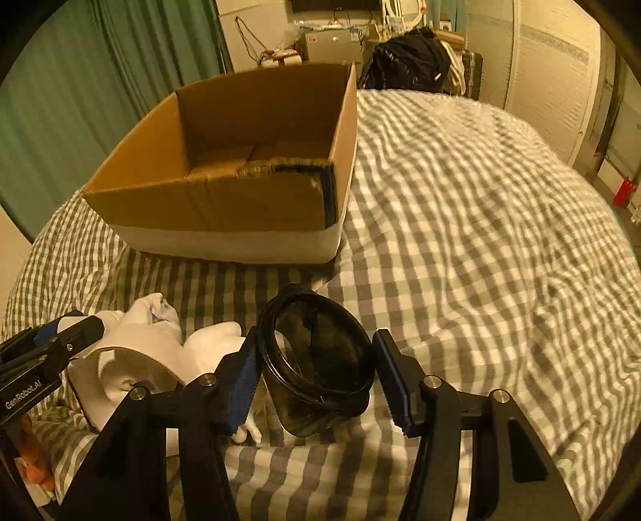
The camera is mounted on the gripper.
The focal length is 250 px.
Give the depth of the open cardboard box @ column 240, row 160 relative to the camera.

Approx. 0.268 m

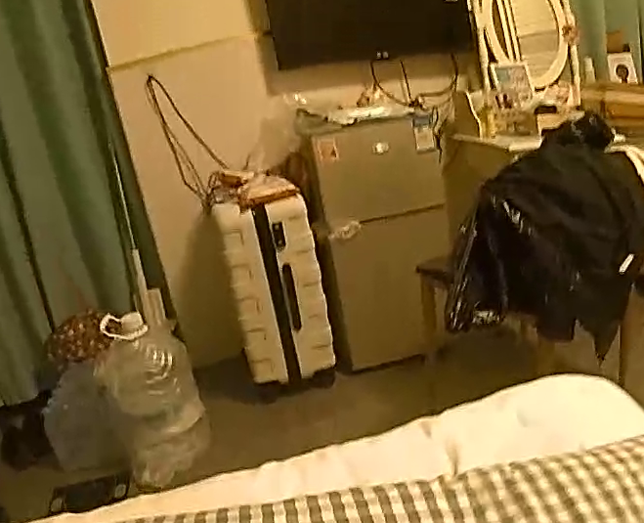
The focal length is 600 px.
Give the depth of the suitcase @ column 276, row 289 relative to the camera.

Approx. 1.753 m

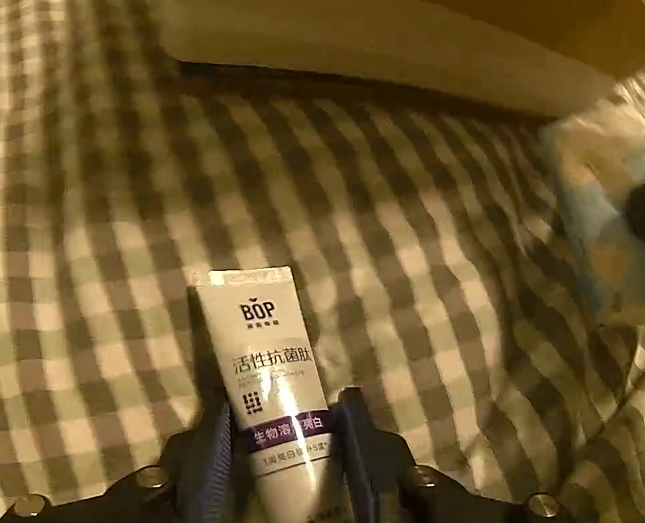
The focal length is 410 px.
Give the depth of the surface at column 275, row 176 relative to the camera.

Approx. 0.141 m

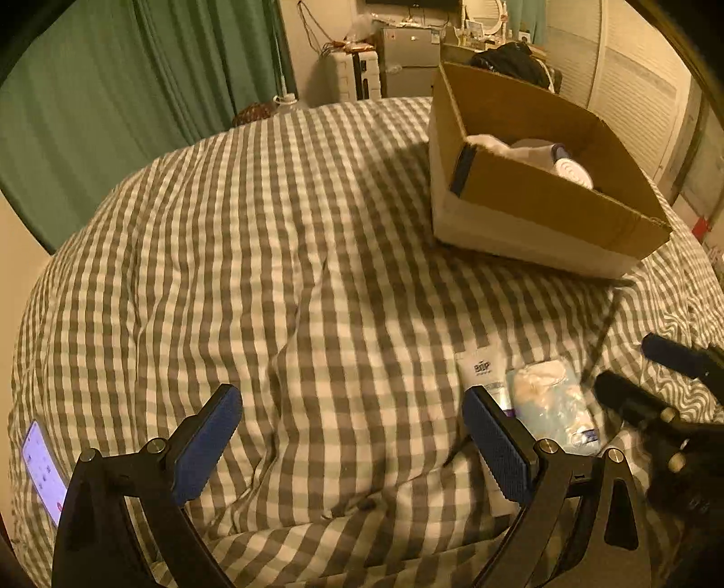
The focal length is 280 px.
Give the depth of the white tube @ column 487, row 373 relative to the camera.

Approx. 0.164 m

